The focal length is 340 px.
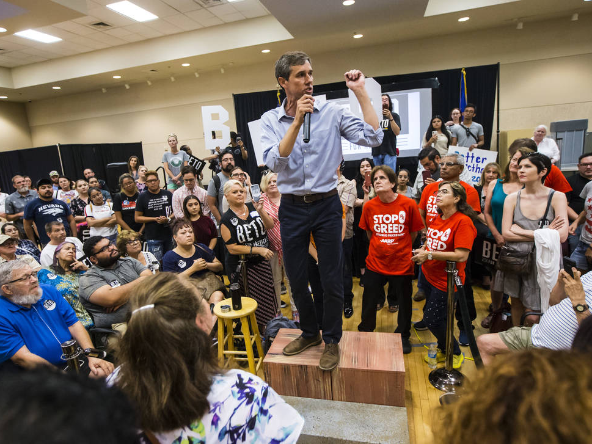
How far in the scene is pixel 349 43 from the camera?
7.67 metres

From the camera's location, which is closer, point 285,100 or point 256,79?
point 285,100

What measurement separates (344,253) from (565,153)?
5461mm

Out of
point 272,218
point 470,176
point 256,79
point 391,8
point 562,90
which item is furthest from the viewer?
point 256,79

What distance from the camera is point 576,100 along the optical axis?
6966 mm

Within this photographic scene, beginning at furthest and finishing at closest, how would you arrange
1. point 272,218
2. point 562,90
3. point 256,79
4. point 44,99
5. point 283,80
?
point 44,99, point 256,79, point 562,90, point 272,218, point 283,80

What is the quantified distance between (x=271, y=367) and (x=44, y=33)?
26.6 ft

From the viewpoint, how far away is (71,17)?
16.5 ft

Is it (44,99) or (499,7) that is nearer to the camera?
(499,7)

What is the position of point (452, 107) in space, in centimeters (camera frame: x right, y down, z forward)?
(354, -260, 751)

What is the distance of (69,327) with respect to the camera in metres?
2.32

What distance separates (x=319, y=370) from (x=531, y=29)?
27.7ft

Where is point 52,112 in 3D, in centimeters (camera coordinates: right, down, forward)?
(-799, -361, 1121)

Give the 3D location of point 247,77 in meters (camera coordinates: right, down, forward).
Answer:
(-1.30, -3.86, 8.98)

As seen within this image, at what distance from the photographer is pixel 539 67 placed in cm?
704

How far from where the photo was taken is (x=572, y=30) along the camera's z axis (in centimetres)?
673

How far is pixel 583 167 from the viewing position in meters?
3.49

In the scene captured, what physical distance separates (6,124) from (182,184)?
29.8 feet

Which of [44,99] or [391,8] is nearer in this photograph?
[391,8]

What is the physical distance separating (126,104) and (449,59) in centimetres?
905

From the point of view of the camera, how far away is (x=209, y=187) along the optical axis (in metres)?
4.48

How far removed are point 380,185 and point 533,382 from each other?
2311 mm

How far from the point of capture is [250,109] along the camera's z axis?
29.4 feet
